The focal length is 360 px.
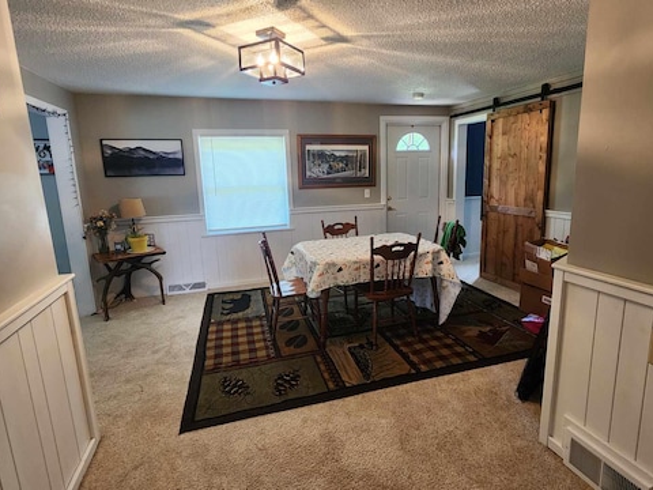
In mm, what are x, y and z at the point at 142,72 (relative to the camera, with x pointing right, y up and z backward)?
(-1552, 1458, -3122)

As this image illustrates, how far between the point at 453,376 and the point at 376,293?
0.80 metres

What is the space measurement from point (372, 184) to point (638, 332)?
12.6 feet

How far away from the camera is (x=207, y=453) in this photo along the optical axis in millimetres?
1816

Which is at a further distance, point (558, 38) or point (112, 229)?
point (112, 229)

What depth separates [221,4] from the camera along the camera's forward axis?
1.90 metres

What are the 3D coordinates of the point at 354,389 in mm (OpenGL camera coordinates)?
(182, -914, -2257)

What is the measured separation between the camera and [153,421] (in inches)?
81.8

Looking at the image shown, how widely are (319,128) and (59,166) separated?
2.77 metres

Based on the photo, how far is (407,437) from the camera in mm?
1841

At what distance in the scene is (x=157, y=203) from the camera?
13.9 feet

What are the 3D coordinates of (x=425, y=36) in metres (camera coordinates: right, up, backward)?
(0.65, 1.37, -2.33)

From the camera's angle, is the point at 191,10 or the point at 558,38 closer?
the point at 191,10

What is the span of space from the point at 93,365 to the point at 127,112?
267 cm

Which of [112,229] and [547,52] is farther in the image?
[112,229]

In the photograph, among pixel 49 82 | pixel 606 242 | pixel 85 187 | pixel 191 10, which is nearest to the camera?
pixel 606 242

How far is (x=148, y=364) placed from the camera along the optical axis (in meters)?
2.72

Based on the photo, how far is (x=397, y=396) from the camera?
217 centimetres

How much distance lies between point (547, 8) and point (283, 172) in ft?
10.5

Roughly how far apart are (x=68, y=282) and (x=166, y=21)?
153 cm

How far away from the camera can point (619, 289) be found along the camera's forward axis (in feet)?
4.36

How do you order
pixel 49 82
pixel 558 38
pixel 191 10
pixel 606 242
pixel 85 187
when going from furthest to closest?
pixel 85 187, pixel 49 82, pixel 558 38, pixel 191 10, pixel 606 242

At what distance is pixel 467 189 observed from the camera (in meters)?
5.49
